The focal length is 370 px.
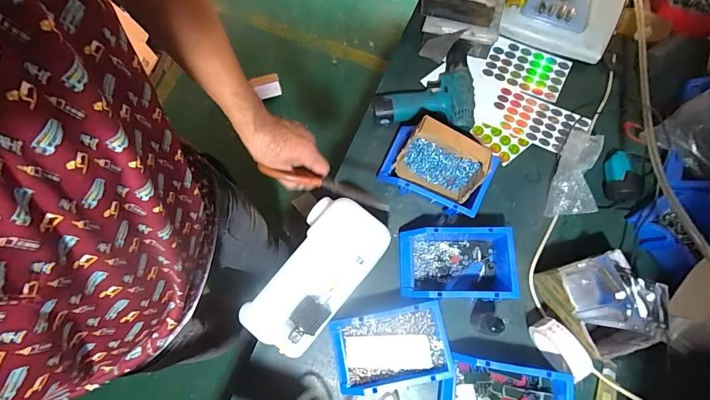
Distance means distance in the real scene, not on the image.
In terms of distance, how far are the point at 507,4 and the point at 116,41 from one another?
748 millimetres

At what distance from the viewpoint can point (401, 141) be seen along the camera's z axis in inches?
26.87

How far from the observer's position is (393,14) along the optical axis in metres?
1.639

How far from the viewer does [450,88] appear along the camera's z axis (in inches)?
28.34

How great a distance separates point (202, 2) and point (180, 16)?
2.8 centimetres

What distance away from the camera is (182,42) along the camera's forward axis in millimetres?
393

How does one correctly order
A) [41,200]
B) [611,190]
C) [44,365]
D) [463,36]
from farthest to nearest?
[463,36] → [611,190] → [44,365] → [41,200]

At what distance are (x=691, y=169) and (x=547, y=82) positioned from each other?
0.298 m

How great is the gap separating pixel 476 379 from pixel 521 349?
99mm

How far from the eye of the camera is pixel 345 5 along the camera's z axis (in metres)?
1.637

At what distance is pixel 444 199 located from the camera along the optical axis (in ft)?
2.063

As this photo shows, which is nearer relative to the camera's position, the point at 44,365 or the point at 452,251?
the point at 44,365

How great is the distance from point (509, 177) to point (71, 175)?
675mm

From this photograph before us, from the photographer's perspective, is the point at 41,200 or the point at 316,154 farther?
the point at 316,154

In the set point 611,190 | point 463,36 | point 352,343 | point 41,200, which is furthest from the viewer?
point 463,36

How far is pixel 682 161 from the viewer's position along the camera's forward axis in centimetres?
66.4

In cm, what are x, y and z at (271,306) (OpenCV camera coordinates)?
(-12.4, 15.8, 55.1)

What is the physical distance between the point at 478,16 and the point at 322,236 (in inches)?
20.40

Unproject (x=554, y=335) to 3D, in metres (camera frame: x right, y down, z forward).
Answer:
(0.303, 0.205, 0.562)

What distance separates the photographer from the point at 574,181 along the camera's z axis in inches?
26.38

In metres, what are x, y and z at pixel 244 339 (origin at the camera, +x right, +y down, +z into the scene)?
(-0.402, 0.505, 1.346)

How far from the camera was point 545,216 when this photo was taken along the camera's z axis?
678 mm

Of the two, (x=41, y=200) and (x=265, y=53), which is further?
(x=265, y=53)
